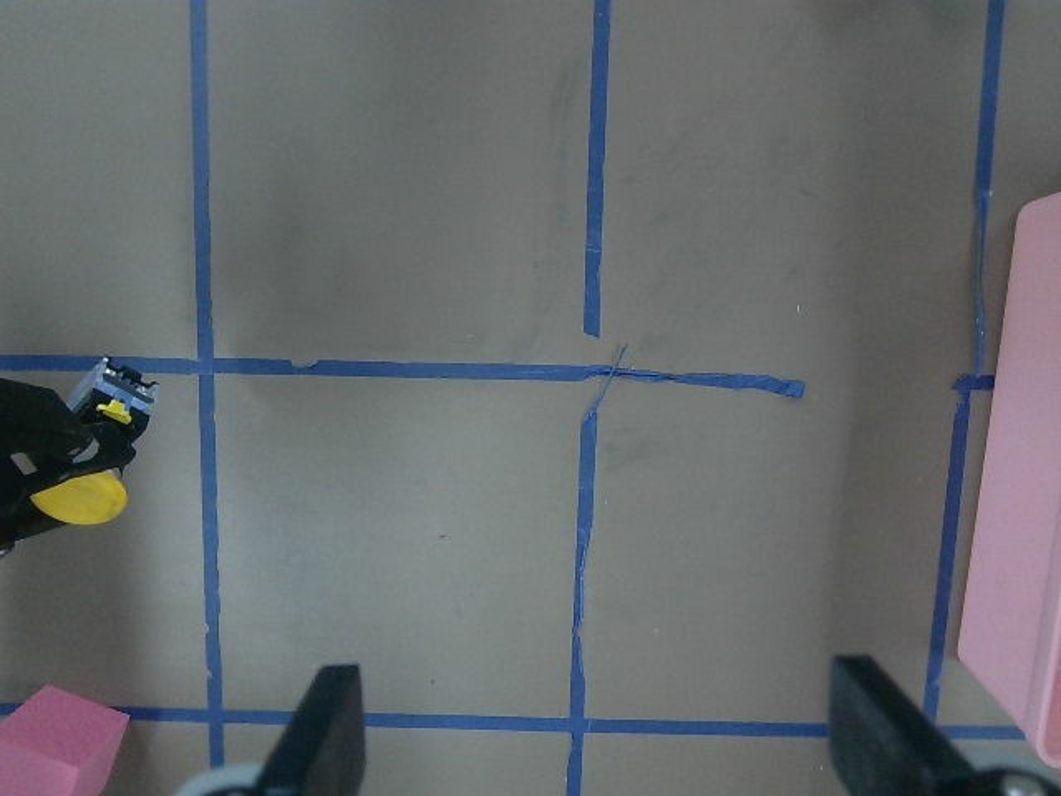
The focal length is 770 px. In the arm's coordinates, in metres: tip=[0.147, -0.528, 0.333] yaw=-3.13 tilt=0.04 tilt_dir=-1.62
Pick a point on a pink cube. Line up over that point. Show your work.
Pink cube: at (60, 742)
Spot straight below the gripper: (556, 456)
Error right in the image ≈ -0.304 m
Error up in the image ≈ -0.162 m
Image right, in the arm's axes = (cos(yaw), sin(yaw)) = (cos(-3.13), sin(-3.13)) = (-1.000, -0.012)
Image up, in the arm's axes = (-sin(yaw), cos(yaw)) = (0.012, -1.000)
Move = error right × image right + error up × image up = -0.304 × (-1.000, -0.012) + (-0.162) × (0.012, -1.000) = (0.302, 0.166) m
Target = tip + move = (0.147, -0.528) + (0.302, 0.166) = (0.449, -0.362) m
Length of the move = √(0.302² + 0.166²) = 0.345 m
Lined up to begin with (within 0.02 m)? 0.345 ≥ 0.02, so no
